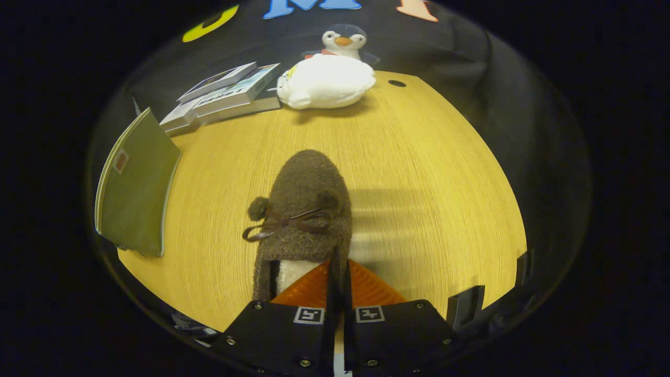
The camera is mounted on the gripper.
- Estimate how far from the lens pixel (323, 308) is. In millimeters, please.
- Close to 68 millimeters.
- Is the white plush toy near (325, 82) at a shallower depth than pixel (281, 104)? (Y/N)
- Y
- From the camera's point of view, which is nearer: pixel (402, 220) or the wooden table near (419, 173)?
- Pixel (402, 220).
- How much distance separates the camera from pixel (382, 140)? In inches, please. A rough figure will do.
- 11 inches, roughly.
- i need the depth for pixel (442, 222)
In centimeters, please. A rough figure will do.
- Pixel (442, 222) sits about 20 centimeters away.
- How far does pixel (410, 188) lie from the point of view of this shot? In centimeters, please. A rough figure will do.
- The depth is 22 centimeters.
